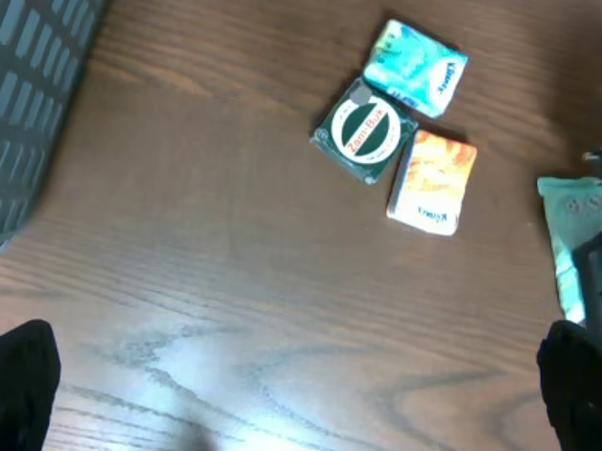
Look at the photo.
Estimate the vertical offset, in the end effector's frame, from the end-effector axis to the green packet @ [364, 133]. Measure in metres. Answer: The gripper should go 0.074 metres down.
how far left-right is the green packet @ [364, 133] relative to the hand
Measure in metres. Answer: Close to 0.055 metres right.
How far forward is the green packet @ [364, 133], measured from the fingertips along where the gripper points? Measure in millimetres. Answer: That'd be 303 millimetres.
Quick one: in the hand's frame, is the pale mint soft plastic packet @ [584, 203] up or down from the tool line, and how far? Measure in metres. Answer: Move the gripper 0.134 metres down.
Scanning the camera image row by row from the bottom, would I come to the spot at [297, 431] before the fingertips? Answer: Yes.
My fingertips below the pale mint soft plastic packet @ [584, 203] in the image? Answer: Yes.
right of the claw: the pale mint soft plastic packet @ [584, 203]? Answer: yes
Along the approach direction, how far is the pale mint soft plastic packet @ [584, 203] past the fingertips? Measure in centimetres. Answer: I'd say 29.5 centimetres.
